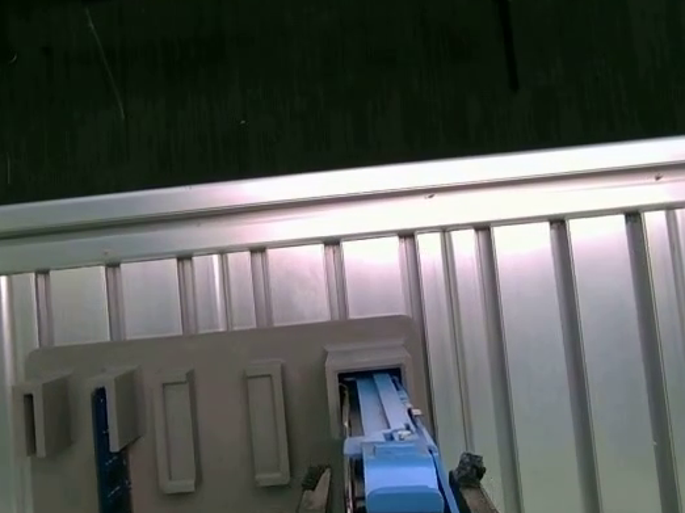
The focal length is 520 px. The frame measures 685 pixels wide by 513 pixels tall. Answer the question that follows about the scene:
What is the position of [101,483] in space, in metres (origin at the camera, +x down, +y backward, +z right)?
(0.105, -0.240, -0.112)

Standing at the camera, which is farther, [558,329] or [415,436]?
[558,329]

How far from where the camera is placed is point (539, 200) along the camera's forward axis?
0.272 m

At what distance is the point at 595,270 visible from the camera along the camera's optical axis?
0.274 meters

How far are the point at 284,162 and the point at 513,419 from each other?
83.5cm

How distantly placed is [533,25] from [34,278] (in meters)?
1.053

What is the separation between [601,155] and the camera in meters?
0.271

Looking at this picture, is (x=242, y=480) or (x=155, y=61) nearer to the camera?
(x=242, y=480)

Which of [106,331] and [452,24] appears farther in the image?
[452,24]

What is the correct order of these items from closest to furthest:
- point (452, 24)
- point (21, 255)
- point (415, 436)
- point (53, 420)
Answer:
point (415, 436), point (53, 420), point (21, 255), point (452, 24)

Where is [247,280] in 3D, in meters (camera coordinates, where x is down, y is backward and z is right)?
(0.012, -0.270, -0.049)

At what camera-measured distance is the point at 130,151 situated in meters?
1.036

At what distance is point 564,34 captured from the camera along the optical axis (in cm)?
103.3

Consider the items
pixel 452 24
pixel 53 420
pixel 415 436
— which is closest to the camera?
pixel 415 436

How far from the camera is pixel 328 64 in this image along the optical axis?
1031 mm

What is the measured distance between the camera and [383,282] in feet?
0.891

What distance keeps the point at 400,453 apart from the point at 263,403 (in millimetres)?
137

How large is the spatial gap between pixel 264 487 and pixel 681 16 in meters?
1.224

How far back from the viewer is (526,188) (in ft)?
0.892

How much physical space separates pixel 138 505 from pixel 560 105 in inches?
40.75

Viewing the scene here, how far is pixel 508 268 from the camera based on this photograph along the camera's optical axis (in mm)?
273

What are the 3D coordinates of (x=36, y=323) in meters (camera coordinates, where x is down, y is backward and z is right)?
(0.035, -0.268, -0.160)

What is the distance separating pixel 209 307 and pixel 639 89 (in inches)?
42.49
